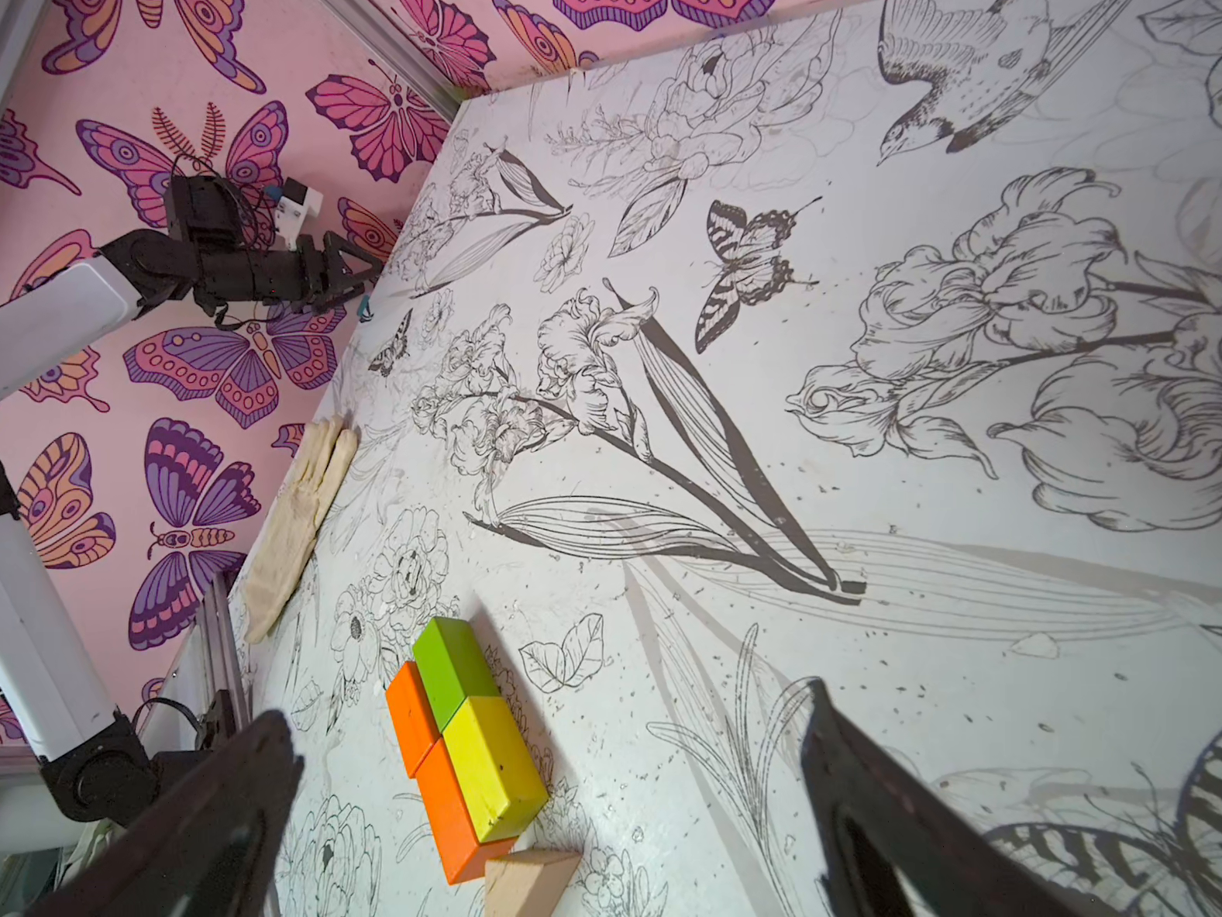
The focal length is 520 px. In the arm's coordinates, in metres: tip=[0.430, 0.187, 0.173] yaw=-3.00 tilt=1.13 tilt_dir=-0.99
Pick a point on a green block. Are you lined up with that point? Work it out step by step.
Green block: at (450, 660)
Going straight down, the gripper lands at: (831, 746)
Error right in the picture ≈ -0.203 m
Error up in the picture ≈ 0.042 m
Picture right, in the arm's axes = (cos(yaw), sin(yaw)) = (cos(-3.00), sin(-3.00)) = (-0.990, -0.141)
Picture up, in the arm's axes = (-sin(yaw), cos(yaw)) = (0.141, -0.990)
Move = error right · picture right + error up · picture up = -0.203 · (-0.990, -0.141) + 0.042 · (0.141, -0.990) = (0.207, -0.013) m
New position = tip + move = (0.430, 0.187) + (0.207, -0.013) = (0.637, 0.174) m
Length of the move = √(0.207² + (-0.013)²) = 0.207 m
Lined up (within 0.02 m)? 0.207 ≥ 0.02, so no
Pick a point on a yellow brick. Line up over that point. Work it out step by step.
Yellow brick: at (502, 786)
Going straight down, the gripper lands at: (831, 746)
Error right in the picture ≈ -0.154 m
Error up in the picture ≈ -0.018 m
Picture right, in the arm's axes = (cos(yaw), sin(yaw)) = (cos(-3.00), sin(-3.00)) = (-0.990, -0.141)
Picture up, in the arm's axes = (-sin(yaw), cos(yaw)) = (0.141, -0.990)
Move = error right · picture right + error up · picture up = -0.154 · (-0.990, -0.141) + (-0.018) · (0.141, -0.990) = (0.150, 0.040) m
New position = tip + move = (0.430, 0.187) + (0.150, 0.040) = (0.580, 0.227) m
Length of the move = √(0.150² + 0.040²) = 0.155 m
Already lined up (within 0.02 m)? 0.155 ≥ 0.02, so no
